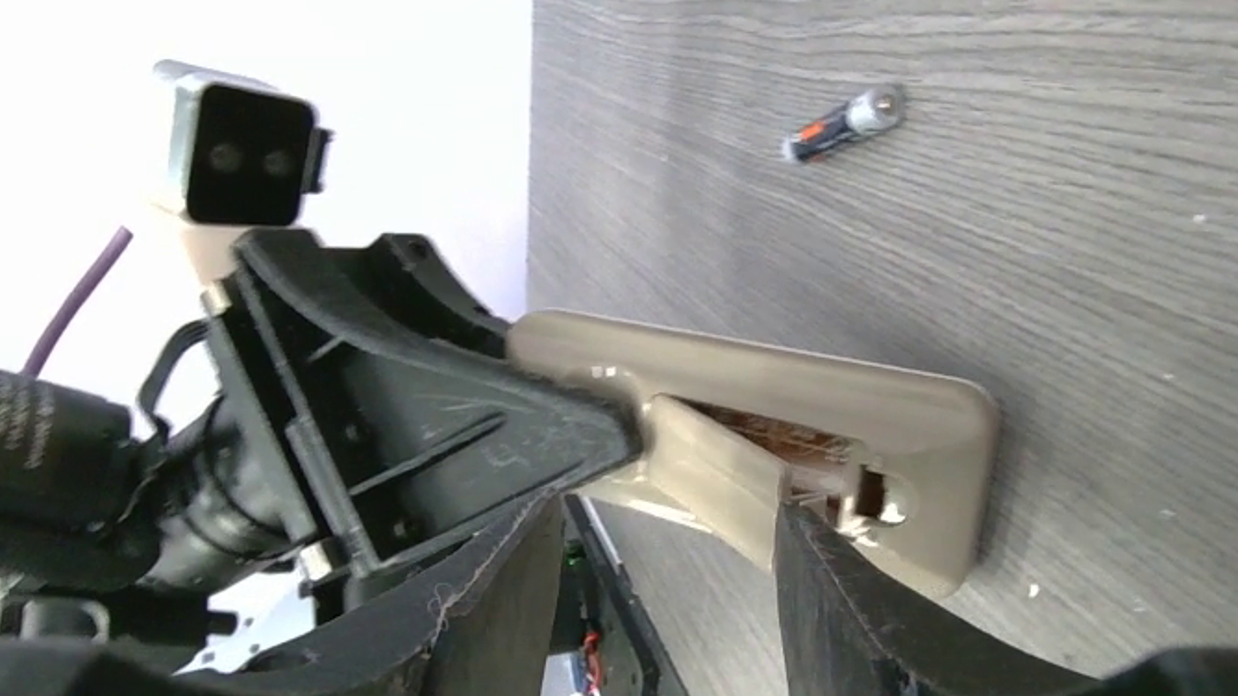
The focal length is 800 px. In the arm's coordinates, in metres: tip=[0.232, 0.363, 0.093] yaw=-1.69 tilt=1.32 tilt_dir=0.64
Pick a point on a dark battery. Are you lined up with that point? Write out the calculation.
Dark battery: at (868, 115)
Spot straight below the gripper: (952, 497)
Gap right in the image: about -0.032 m
Gap up in the image: about 0.087 m
Image right, in the arm's axes = (cos(yaw), sin(yaw)) = (cos(-1.69), sin(-1.69)) = (-0.119, -0.993)
Image up, in the arm's axes = (-sin(yaw), cos(yaw)) = (0.993, -0.119)
Move = gap right * image right + gap up * image up = -0.032 * (-0.119, -0.993) + 0.087 * (0.993, -0.119) = (0.090, 0.021) m
Goal = tip + move = (0.232, 0.363) + (0.090, 0.021) = (0.322, 0.384) m
Length of the move = sqrt(0.090^2 + 0.021^2) = 0.092 m
Lined up (within 0.02 m)? 0.092 >= 0.02, so no
